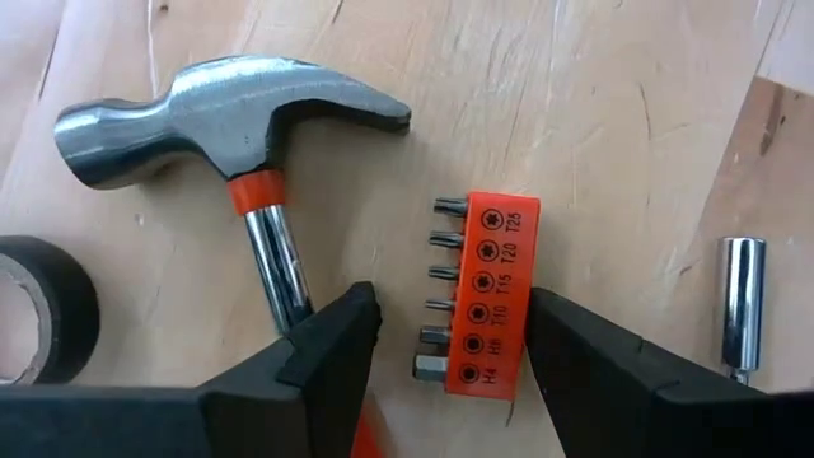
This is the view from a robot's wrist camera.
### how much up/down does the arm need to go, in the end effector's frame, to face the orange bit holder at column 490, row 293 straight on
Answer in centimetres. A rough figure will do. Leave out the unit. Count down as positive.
-1

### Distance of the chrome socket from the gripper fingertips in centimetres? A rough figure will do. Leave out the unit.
7

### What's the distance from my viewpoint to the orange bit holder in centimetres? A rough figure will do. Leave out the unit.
9

